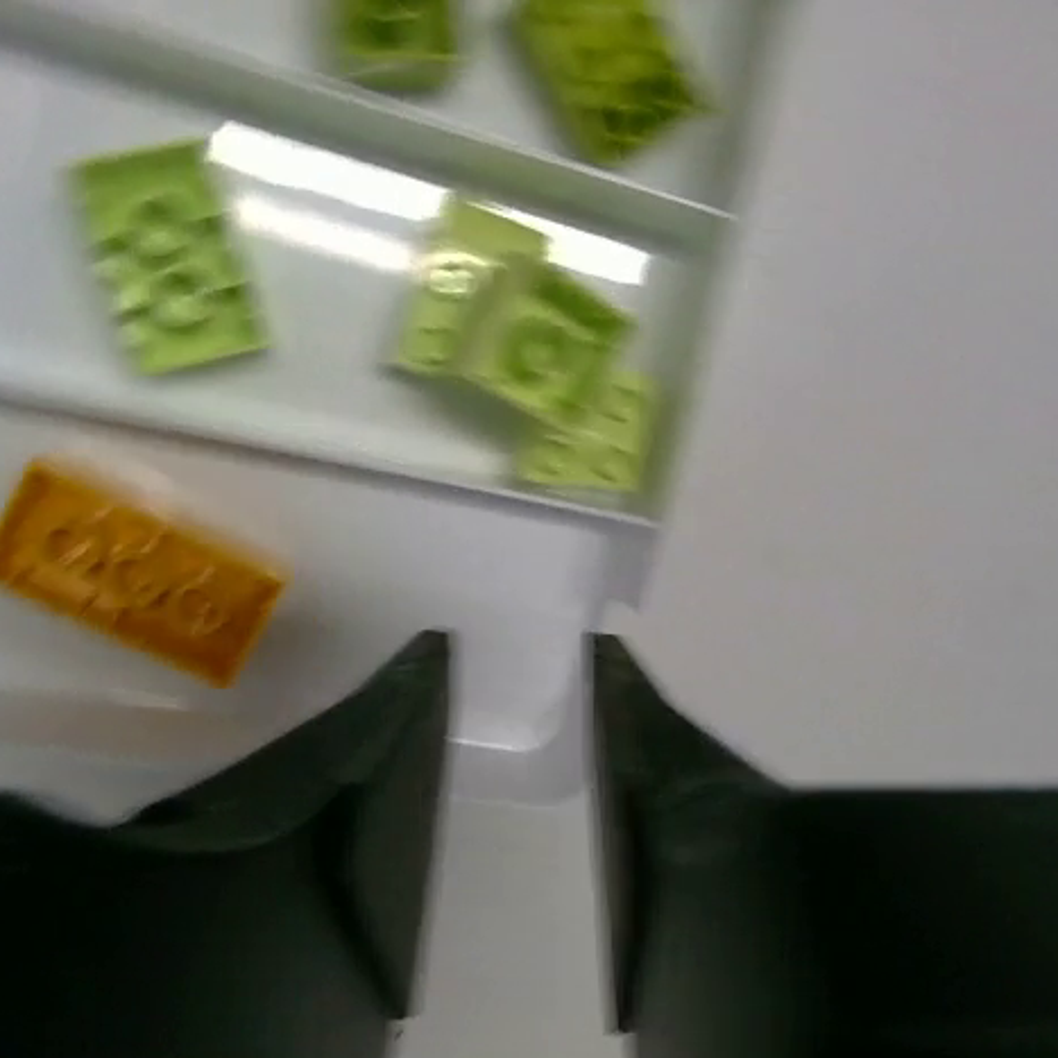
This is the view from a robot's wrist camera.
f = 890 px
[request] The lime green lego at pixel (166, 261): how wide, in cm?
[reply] 3.0 centimeters
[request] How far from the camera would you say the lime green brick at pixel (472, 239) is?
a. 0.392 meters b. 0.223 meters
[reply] b
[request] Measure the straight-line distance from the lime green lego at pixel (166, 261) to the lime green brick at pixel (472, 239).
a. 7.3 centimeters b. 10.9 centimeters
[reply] a
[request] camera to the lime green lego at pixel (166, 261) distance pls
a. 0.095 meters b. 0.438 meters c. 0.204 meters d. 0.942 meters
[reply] c
